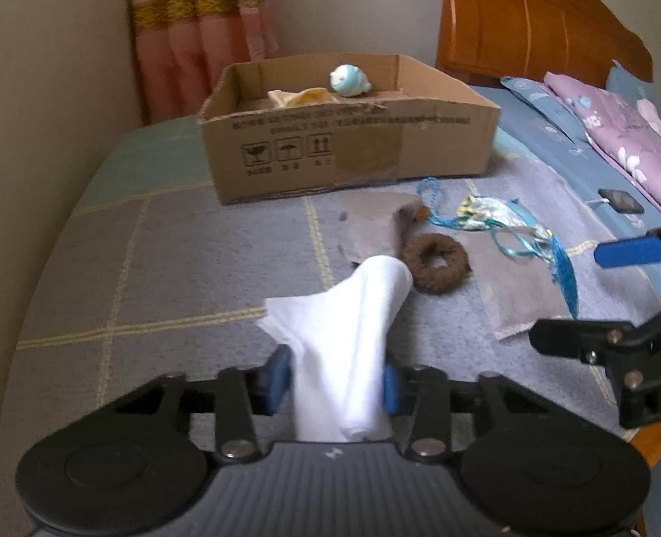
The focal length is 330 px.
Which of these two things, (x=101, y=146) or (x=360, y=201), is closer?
(x=360, y=201)

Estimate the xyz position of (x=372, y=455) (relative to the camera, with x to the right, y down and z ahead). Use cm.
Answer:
(0.8, 3.7, 5.7)

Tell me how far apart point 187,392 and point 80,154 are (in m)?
0.42

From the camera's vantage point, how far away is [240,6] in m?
0.51

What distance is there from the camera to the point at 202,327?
181 millimetres

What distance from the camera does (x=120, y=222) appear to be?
0.25m

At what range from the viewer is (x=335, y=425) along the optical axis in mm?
123

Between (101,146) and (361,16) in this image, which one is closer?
(101,146)

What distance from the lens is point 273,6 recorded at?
0.80 meters

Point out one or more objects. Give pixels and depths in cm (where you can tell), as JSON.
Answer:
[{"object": "white folded cloth", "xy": [359, 327], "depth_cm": 14.3}, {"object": "wall", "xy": [54, 92]}, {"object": "cable", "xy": [621, 200]}, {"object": "curtain", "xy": [198, 40], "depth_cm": 52.5}, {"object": "open cardboard box", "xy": [350, 153], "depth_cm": 24.9}, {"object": "small blue plush", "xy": [349, 80], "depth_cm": 38.2}]

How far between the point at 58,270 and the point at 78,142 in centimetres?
21.6

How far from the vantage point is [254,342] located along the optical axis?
0.17 m

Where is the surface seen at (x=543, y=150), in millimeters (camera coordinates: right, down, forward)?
(532, -301, 649)

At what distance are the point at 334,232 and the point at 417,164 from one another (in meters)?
0.10

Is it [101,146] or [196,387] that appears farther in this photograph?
[101,146]

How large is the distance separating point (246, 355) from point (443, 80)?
13.96 inches

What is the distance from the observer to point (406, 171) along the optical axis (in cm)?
27.2

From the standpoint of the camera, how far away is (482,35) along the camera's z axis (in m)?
0.83
